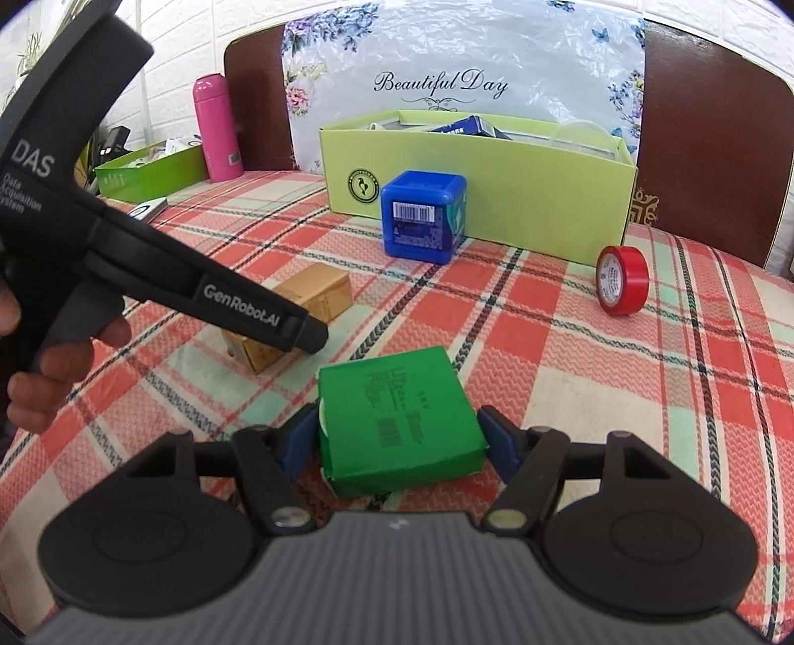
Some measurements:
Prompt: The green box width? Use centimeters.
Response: 5.5 centimetres

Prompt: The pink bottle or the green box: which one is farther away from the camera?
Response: The pink bottle

